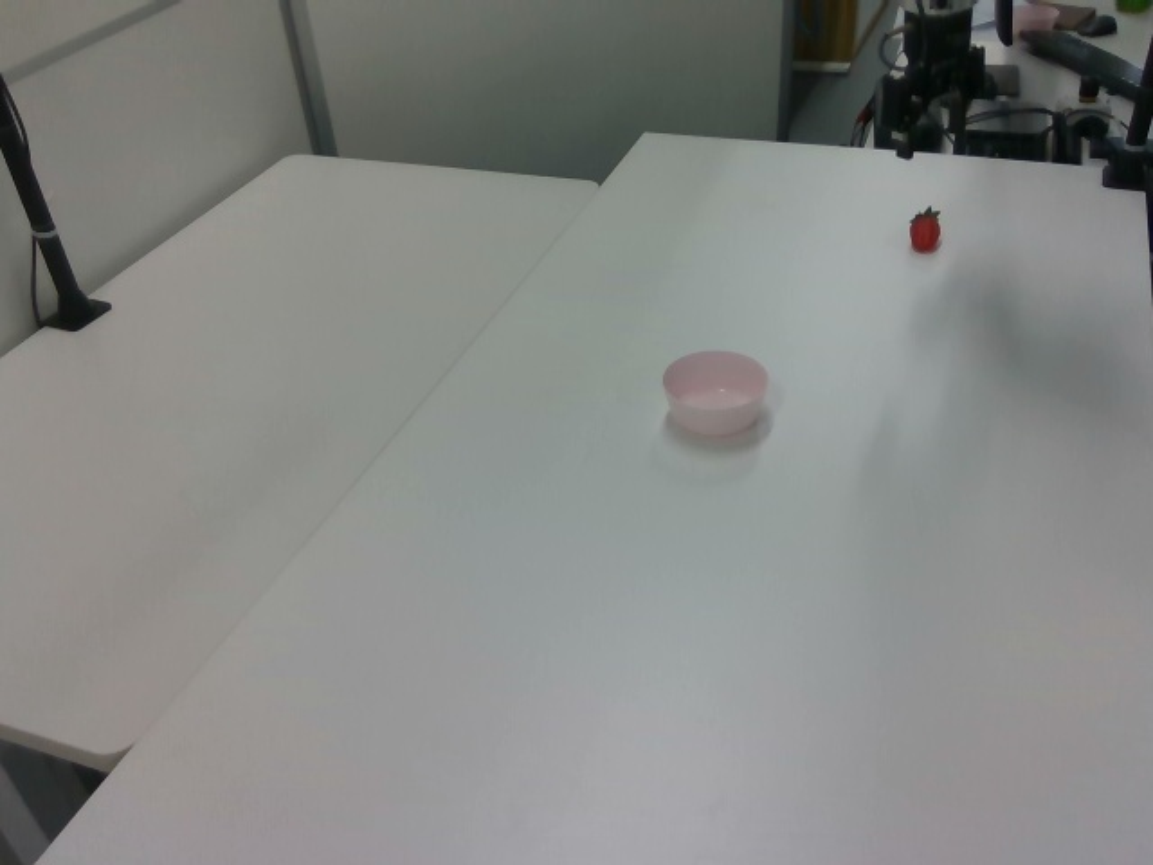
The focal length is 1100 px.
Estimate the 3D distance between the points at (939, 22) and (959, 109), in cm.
14.6
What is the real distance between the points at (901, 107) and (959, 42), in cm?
9.0
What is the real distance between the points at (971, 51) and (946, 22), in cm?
10.1
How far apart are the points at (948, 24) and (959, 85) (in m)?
0.098
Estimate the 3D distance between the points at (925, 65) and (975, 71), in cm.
9.2
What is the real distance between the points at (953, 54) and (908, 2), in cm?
7.9
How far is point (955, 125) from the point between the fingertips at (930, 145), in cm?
4.4
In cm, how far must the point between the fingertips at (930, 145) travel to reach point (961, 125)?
4.5
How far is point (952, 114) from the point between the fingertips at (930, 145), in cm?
4.9
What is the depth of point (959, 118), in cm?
134.3
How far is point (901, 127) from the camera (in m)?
1.281
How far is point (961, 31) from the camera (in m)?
1.230
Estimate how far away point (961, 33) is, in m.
1.231
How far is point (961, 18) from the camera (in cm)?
122.0
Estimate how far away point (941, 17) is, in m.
1.241
